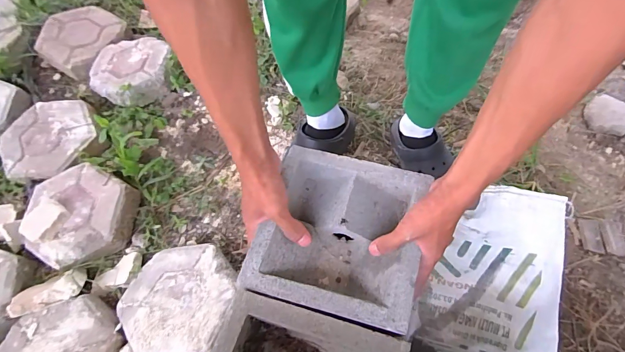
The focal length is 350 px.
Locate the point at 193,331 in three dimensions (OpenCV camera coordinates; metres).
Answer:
(-0.199, 0.264, 0.610)

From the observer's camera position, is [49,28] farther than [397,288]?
Yes

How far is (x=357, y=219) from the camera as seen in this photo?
44.2 cm

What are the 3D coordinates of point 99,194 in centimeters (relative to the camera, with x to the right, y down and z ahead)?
(-42.3, 3.8, 74.9)

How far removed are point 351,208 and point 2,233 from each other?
733 millimetres

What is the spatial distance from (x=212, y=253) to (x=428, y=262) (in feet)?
1.417

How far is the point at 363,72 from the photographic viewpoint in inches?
36.74

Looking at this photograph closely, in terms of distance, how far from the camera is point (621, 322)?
1.960 ft

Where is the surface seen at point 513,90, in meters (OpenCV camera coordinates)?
(0.171, -0.073, 0.280)

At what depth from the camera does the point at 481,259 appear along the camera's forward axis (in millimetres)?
667

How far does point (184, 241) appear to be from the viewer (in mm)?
745

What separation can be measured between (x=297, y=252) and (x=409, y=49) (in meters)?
0.395

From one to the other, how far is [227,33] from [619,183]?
0.875 meters

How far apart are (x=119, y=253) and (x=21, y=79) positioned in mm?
591

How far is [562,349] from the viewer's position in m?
0.584

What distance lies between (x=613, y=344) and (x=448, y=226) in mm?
508

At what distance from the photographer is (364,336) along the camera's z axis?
36.5 centimetres

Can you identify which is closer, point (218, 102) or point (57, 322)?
point (218, 102)

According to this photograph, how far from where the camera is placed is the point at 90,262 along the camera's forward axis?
0.695 meters

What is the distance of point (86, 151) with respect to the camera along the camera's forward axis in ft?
2.670

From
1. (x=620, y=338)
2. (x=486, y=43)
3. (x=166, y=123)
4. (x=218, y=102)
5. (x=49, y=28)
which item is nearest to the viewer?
(x=218, y=102)

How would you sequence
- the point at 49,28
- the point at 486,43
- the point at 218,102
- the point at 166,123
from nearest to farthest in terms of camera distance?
the point at 218,102 < the point at 486,43 < the point at 166,123 < the point at 49,28

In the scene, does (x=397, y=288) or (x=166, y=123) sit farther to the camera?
(x=166, y=123)
